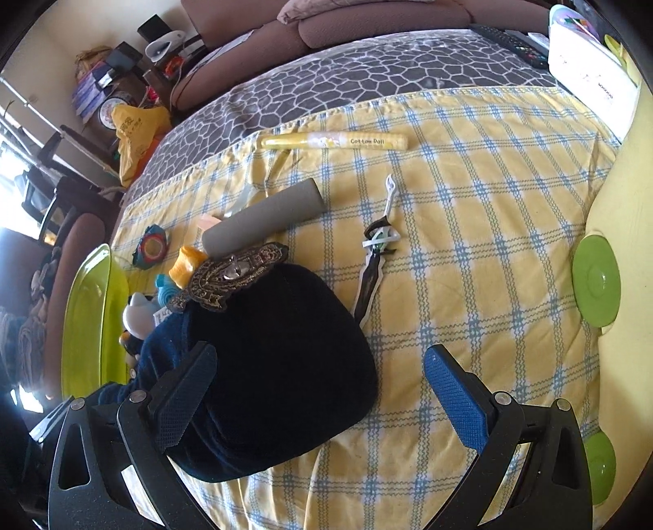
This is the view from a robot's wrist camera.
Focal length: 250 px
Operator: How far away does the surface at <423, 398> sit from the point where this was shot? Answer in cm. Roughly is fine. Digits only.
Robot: 12
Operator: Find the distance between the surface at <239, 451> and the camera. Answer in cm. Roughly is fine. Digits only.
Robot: 10
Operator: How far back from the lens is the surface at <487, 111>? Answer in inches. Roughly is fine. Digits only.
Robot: 7
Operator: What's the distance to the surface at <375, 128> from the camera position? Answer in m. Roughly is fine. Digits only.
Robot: 0.20
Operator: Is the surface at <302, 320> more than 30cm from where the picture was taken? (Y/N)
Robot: N
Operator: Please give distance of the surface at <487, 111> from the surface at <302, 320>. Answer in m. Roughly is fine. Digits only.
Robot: 0.25
